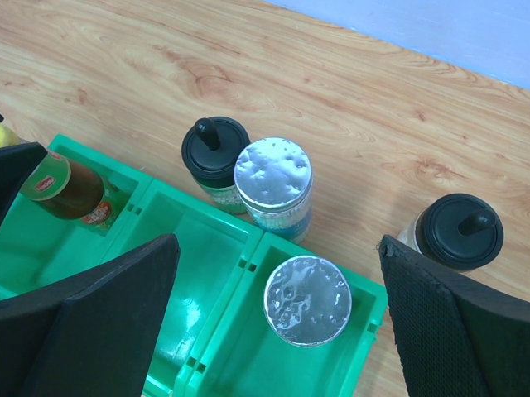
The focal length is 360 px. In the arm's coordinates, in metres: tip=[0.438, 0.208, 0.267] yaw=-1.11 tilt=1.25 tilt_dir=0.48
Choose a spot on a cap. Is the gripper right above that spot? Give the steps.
Cap: at (308, 291)
Going straight down, the gripper lands at: (286, 278)
Offset right in the image ≈ 0.014 m
Offset up in the image ≈ -0.008 m
Image right, in the arm's axes = (cos(yaw), sin(yaw)) = (cos(-1.11), sin(-1.11)) = (0.445, -0.896)
Image up, in the arm's axes = (-sin(yaw), cos(yaw)) = (0.896, 0.445)
Move = offset right × image right + offset up × image up = 0.014 × (0.445, -0.896) + (-0.008) × (0.896, 0.445) = (-0.001, -0.016) m
New position = tip + move = (0.438, 0.208) + (-0.001, -0.016) = (0.437, 0.192) m
Length of the move = √((-0.001)² + (-0.016)²) = 0.016 m
Lined up (within 0.02 m)? 0.016 < 0.02, so yes
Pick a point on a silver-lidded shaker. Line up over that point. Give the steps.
Silver-lidded shaker: at (273, 165)
Going straight down, the gripper lands at: (286, 278)
Offset right in the image ≈ -0.010 m
Offset up in the image ≈ 0.081 m
Image right, in the arm's axes = (cos(yaw), sin(yaw)) = (cos(-1.11), sin(-1.11)) = (0.445, -0.896)
Image up, in the arm's axes = (-sin(yaw), cos(yaw)) = (0.896, 0.445)
Move = offset right × image right + offset up × image up = -0.010 × (0.445, -0.896) + 0.081 × (0.896, 0.445) = (0.068, 0.045) m
New position = tip + move = (0.438, 0.208) + (0.068, 0.045) = (0.506, 0.253) m
Length of the move = √(0.068² + 0.045²) = 0.082 m
Lined up already (within 0.02 m)? 0.082 ≥ 0.02, so no
